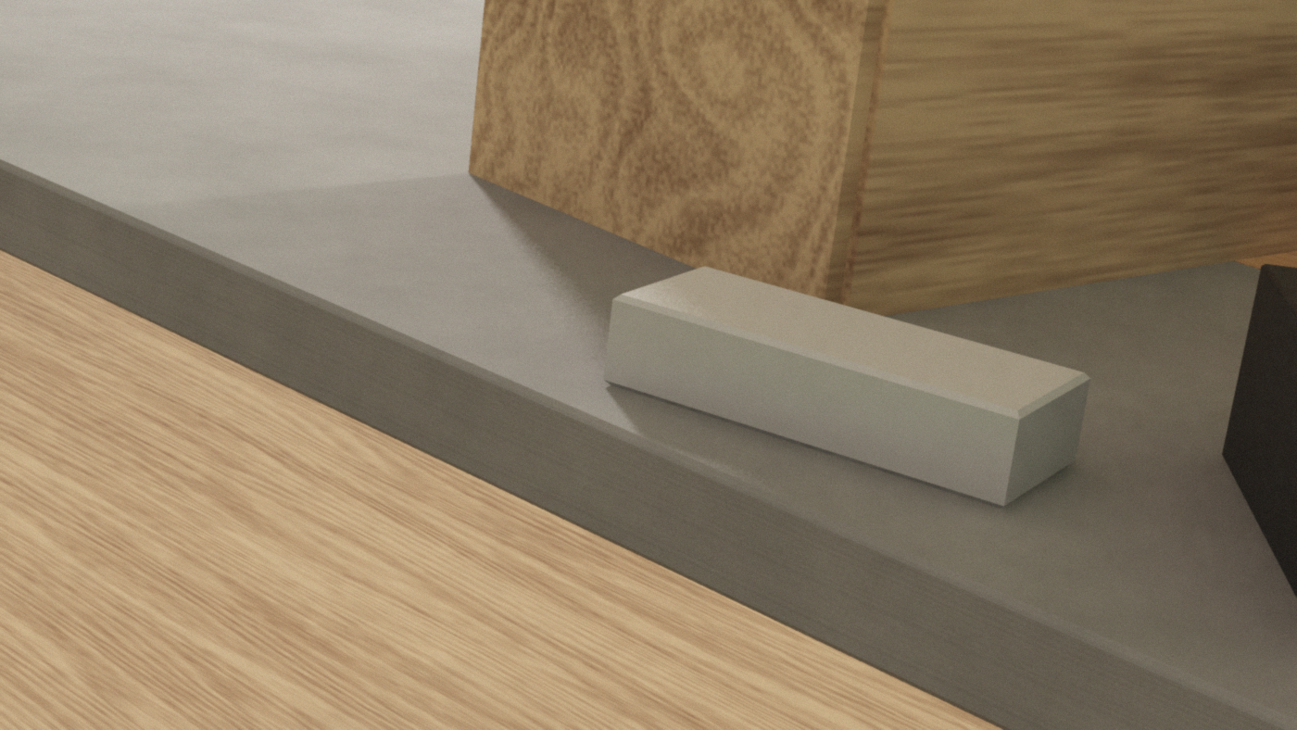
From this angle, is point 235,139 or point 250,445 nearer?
point 235,139

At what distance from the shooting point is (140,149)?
0.751m

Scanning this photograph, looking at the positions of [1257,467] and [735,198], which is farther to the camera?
[735,198]

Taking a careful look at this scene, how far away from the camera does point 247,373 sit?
2.957 meters

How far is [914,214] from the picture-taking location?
26.03 inches

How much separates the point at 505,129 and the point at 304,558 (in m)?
1.723

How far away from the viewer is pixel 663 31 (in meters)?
0.690

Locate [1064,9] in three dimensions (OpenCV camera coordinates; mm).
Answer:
(124, -106, 677)

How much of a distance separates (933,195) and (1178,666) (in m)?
0.238

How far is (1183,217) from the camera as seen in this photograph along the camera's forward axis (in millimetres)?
753

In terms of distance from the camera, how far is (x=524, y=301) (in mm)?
639

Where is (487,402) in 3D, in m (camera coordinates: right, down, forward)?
(-0.041, 0.010, 0.577)

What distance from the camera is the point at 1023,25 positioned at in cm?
66.7

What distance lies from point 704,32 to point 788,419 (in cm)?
17.0

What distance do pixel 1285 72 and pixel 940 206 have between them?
170 millimetres

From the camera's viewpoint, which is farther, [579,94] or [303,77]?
[303,77]

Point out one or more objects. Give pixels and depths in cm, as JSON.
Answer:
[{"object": "block", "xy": [849, 383], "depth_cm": 53.9}]

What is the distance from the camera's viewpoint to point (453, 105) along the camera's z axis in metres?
0.873
